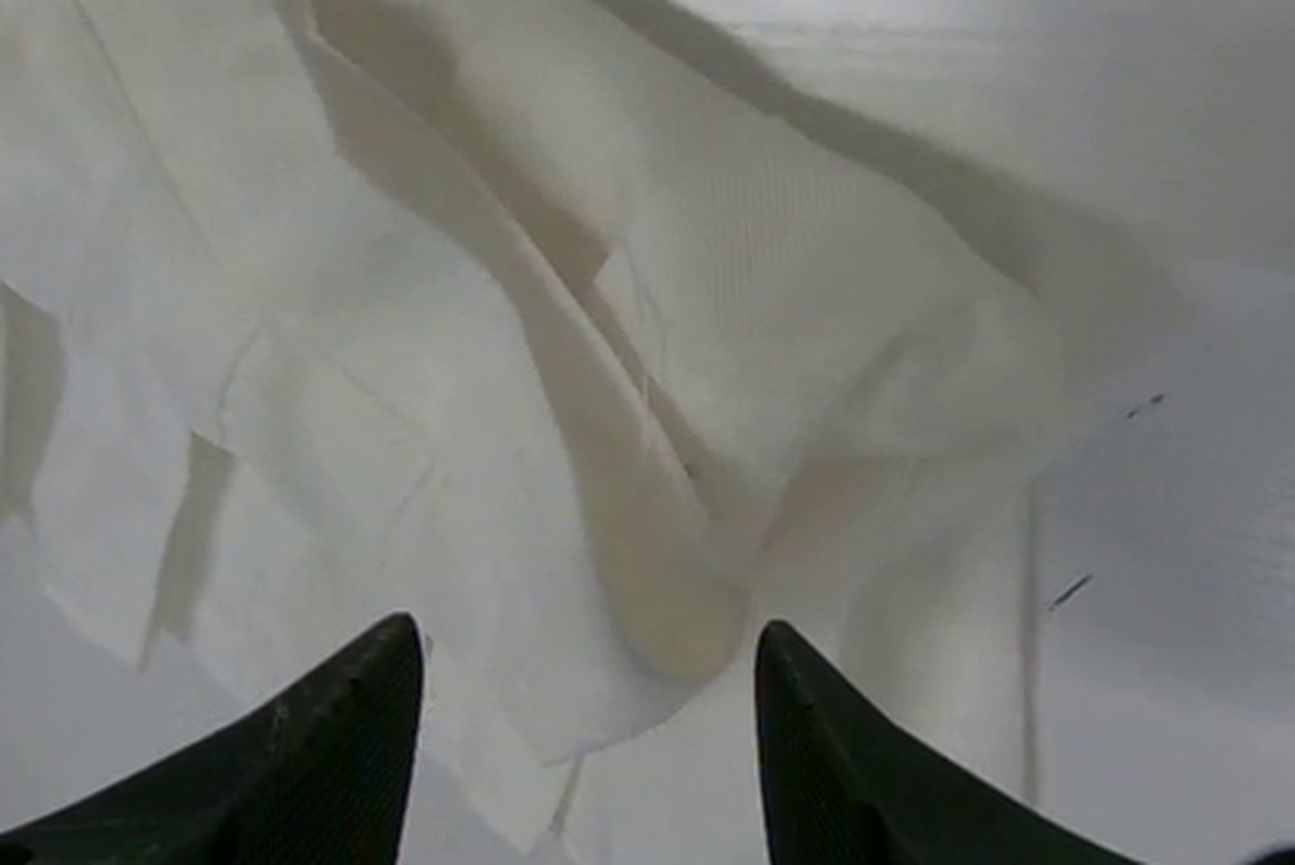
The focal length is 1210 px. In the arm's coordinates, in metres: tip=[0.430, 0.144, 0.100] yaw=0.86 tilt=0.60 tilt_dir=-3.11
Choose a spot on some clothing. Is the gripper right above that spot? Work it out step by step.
Clothing: at (636, 377)
Spot straight below the gripper: (683, 542)
Offset right in the picture ≈ -0.011 m
Offset up in the picture ≈ 0.021 m
Picture right, in the arm's axes = (cos(yaw), sin(yaw)) = (cos(0.86), sin(0.86)) = (0.652, 0.758)
Picture up, in the arm's axes = (-sin(yaw), cos(yaw)) = (-0.758, 0.652)
Move = offset right × picture right + offset up × picture up = -0.011 × (0.652, 0.758) + 0.021 × (-0.758, 0.652) = (-0.023, 0.005) m
New position = tip + move = (0.430, 0.144) + (-0.023, 0.005) = (0.407, 0.149) m
Length of the move = √((-0.023)² + 0.005²) = 0.024 m
Lined up (within 0.02 m)? 0.024 ≥ 0.02, so no
